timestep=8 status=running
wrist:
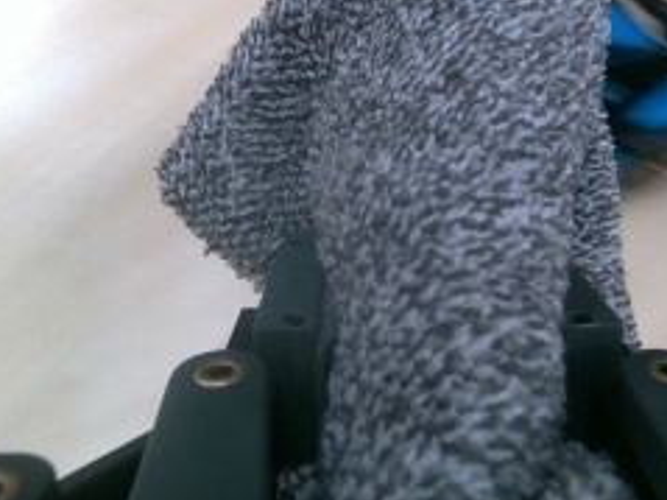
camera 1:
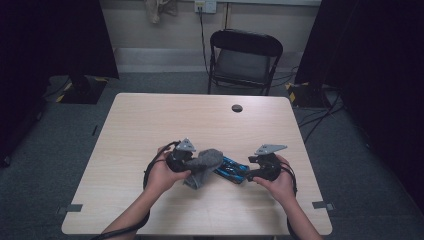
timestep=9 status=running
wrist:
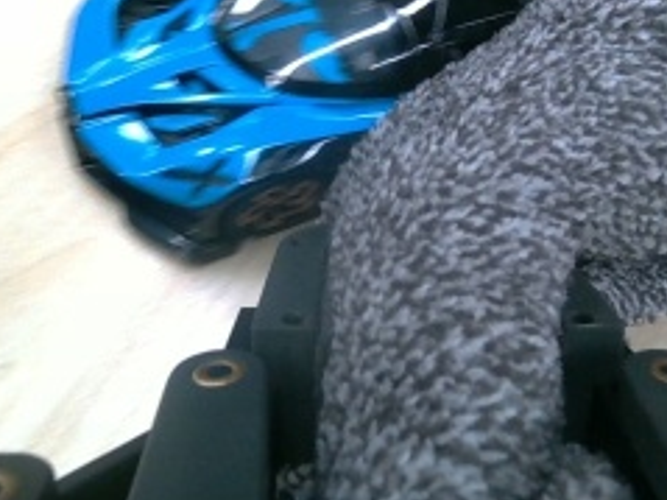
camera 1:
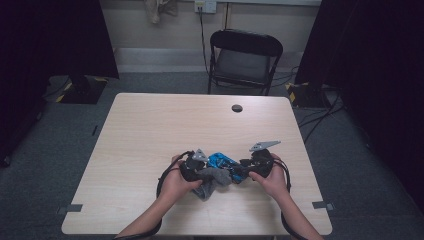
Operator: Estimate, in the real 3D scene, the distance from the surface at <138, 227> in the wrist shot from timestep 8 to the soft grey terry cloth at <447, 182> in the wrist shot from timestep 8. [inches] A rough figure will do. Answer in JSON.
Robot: {"value_in": 5}
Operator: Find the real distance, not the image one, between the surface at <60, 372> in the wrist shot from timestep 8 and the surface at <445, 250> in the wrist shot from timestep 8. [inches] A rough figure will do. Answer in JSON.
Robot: {"value_in": 5}
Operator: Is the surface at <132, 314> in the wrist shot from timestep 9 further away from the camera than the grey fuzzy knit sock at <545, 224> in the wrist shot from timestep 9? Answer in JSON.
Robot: {"value": true}
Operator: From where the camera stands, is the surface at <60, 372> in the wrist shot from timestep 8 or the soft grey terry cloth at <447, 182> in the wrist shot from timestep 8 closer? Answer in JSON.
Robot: {"value": "soft grey terry cloth at <447, 182> in the wrist shot from timestep 8"}
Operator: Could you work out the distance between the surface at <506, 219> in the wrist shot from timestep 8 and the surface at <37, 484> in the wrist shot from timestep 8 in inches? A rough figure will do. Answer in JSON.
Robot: {"value_in": 2}
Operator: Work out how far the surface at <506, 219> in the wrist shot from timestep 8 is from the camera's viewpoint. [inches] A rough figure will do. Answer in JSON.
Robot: {"value_in": 3}
